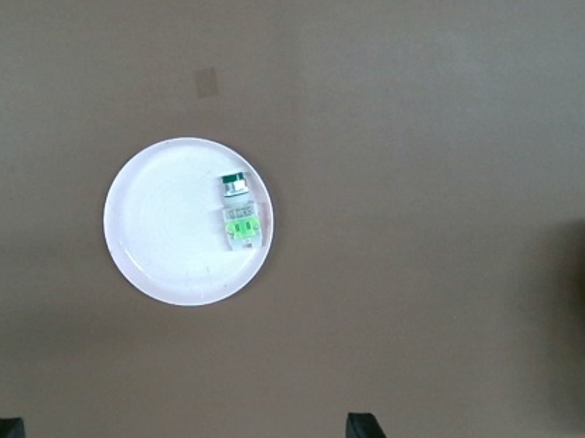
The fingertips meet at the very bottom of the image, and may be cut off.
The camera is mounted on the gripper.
which direction should the robot hand go, and how much, to face the plate at (165, 232) straight on
(Unit: cm) Return JSON. Use signs: + is right and up. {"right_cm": -5.5, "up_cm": 1.0}
Moving forward 100 cm along where it's aimed, does the hand stay short of the plate at (165, 232)? Return JSON. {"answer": false}
